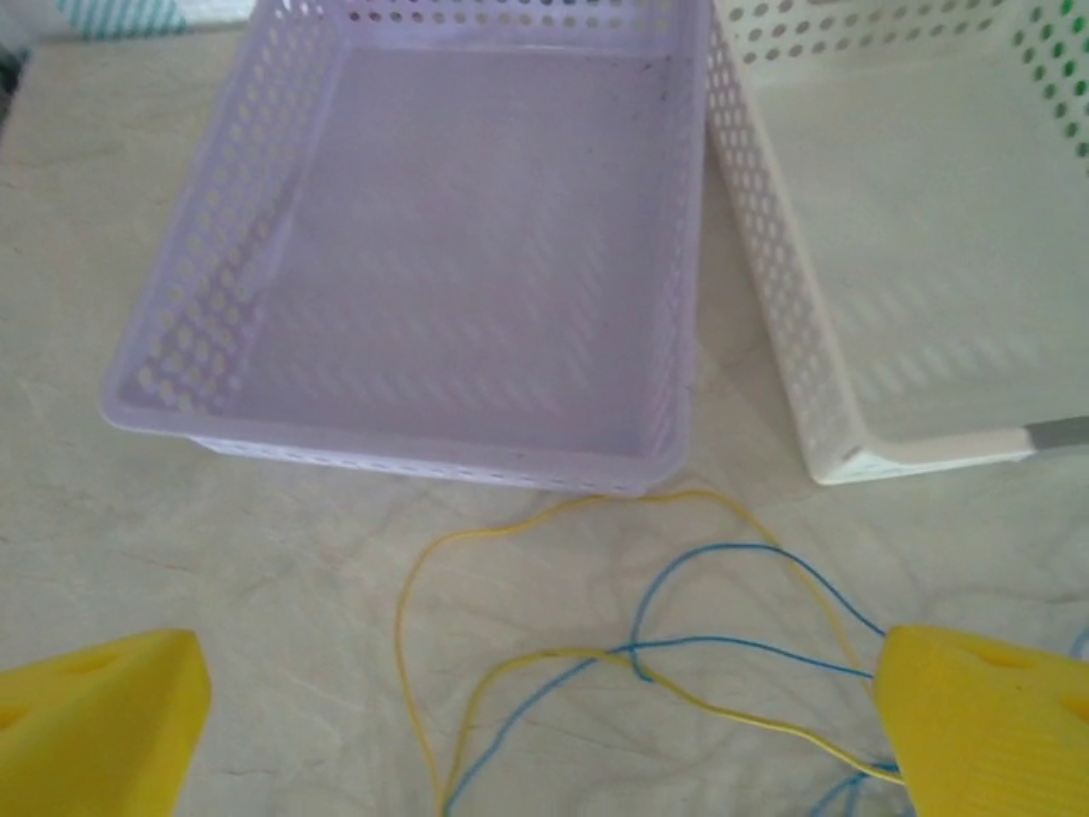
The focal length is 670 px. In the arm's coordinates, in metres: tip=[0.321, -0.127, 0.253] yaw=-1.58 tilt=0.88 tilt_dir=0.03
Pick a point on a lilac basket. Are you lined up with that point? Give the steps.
Lilac basket: at (426, 271)
Where the gripper would land if lowered vertically: (563, 697)
Error right in the image ≈ -0.076 m
Error up in the image ≈ 0.233 m
Image right, in the arm's axes = (cos(yaw), sin(yaw)) = (cos(-1.58), sin(-1.58)) = (-0.009, -1.000)
Image up, in the arm's axes = (-sin(yaw), cos(yaw)) = (1.000, -0.009)
Move = error right * image right + error up * image up = -0.076 * (-0.009, -1.000) + 0.233 * (1.000, -0.009) = (0.234, 0.074) m
Goal = tip + move = (0.321, -0.127) + (0.234, 0.074) = (0.555, -0.053) m
Length of the move = sqrt(0.234^2 + 0.074^2) = 0.245 m
Lined up (within 0.02 m)? 0.245 >= 0.02, so no
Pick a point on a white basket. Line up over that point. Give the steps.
White basket: at (902, 140)
Where the gripper would land if lowered vertically: (563, 697)
Error right in the image ≈ 0.215 m
Error up in the image ≈ 0.311 m
Image right, in the arm's axes = (cos(yaw), sin(yaw)) = (cos(-1.58), sin(-1.58)) = (-0.009, -1.000)
Image up, in the arm's axes = (-sin(yaw), cos(yaw)) = (1.000, -0.009)
Move = error right * image right + error up * image up = 0.215 * (-0.009, -1.000) + 0.311 * (1.000, -0.009) = (0.309, -0.218) m
Goal = tip + move = (0.321, -0.127) + (0.309, -0.218) = (0.630, -0.345) m
Length of the move = sqrt(0.309^2 + (-0.218)^2) = 0.378 m
Already lined up (within 0.02 m)? 0.378 >= 0.02, so no
